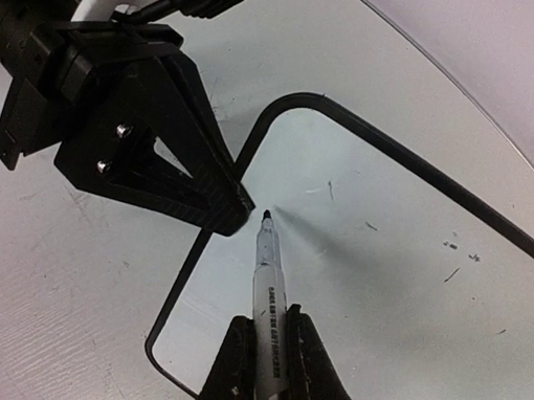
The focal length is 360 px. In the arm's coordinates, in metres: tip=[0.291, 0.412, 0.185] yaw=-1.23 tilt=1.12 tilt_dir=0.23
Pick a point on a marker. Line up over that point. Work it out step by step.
Marker: at (268, 276)
Where the gripper would land: (276, 330)
Offset right in the image ≈ -0.001 m
Offset up in the image ≈ 0.017 m
Image right, in the arm's axes = (cos(yaw), sin(yaw)) = (cos(-1.23), sin(-1.23)) = (0.334, -0.942)
Image up, in the arm's axes = (-sin(yaw), cos(yaw)) = (0.942, 0.334)
Move = offset right * image right + offset up * image up = -0.001 * (0.334, -0.942) + 0.017 * (0.942, 0.334) = (0.016, 0.007) m
Target = tip + move = (0.291, 0.412) + (0.016, 0.007) = (0.307, 0.419) m
Length of the move = sqrt(0.016^2 + 0.007^2) = 0.017 m
Lined up before the move (within 0.02 m)? 0.017 < 0.02, so yes
